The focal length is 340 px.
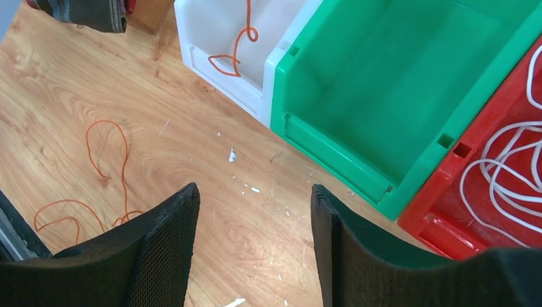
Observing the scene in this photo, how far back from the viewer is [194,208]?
0.451 feet

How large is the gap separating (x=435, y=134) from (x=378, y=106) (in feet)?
0.16

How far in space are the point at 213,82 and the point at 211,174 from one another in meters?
0.09

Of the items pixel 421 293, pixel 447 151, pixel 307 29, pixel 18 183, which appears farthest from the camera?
pixel 18 183

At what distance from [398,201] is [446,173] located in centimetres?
4.4

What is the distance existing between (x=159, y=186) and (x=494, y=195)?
30.3cm

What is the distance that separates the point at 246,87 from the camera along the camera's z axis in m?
0.28

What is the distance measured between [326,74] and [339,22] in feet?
0.15

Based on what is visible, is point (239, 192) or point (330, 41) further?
point (239, 192)

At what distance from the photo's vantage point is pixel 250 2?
1.090 feet

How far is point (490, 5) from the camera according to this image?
24.2cm

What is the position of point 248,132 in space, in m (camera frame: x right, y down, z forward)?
(-0.022, -0.020, 0.325)

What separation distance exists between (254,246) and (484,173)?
0.19 meters

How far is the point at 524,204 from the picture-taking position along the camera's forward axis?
0.22 metres

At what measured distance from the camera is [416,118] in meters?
0.26

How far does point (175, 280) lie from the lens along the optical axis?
0.11m

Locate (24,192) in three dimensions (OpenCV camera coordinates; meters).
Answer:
(-0.334, 0.053, 0.448)

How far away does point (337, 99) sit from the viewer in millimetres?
291

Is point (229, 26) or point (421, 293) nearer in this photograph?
point (421, 293)

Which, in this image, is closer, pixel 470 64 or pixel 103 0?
pixel 470 64

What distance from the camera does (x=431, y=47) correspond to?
268 millimetres

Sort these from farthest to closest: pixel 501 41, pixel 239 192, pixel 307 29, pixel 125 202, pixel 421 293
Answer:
pixel 125 202
pixel 239 192
pixel 501 41
pixel 307 29
pixel 421 293

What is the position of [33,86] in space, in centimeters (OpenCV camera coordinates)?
(-34.6, -9.7, 47.8)
